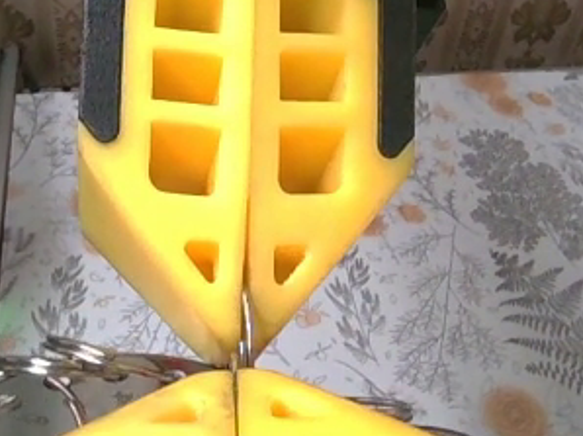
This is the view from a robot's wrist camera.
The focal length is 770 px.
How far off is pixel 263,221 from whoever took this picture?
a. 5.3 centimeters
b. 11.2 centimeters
b

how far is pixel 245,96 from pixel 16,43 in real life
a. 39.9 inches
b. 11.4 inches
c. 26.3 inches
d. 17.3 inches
c

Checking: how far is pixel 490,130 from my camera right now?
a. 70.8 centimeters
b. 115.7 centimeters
a

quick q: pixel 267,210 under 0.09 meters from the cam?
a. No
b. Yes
a

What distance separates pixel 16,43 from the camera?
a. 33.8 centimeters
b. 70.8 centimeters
b

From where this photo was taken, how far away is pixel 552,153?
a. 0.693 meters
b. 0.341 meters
a

